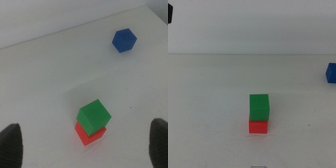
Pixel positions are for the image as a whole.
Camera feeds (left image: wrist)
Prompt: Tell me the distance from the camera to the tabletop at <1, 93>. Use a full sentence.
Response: The estimated depth of the tabletop at <1, 93> from the camera is 57.2 centimetres.

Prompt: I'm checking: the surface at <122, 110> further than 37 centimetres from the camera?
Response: Yes

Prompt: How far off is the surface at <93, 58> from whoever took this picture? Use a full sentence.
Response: The scene depth at the surface at <93, 58> is 68.8 centimetres.

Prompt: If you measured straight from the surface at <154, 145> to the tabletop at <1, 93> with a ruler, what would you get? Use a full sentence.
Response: Going straight from the surface at <154, 145> to the tabletop at <1, 93> covers 52.8 centimetres.

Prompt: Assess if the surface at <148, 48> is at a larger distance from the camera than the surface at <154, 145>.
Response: Yes

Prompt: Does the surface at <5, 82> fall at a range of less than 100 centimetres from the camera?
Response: Yes

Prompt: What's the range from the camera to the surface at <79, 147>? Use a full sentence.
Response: Along the camera's viewing axis, the surface at <79, 147> is 50.8 centimetres out.

